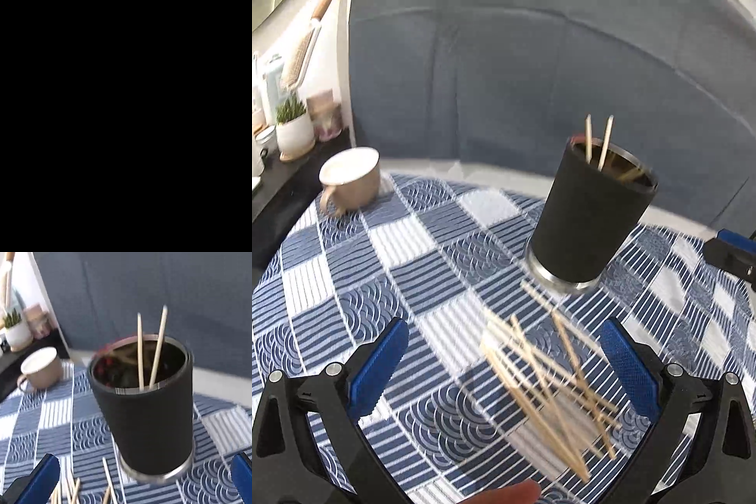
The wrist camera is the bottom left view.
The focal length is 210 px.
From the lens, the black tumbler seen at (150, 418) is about 0.195m away.
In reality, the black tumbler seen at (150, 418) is 0.095m wide.
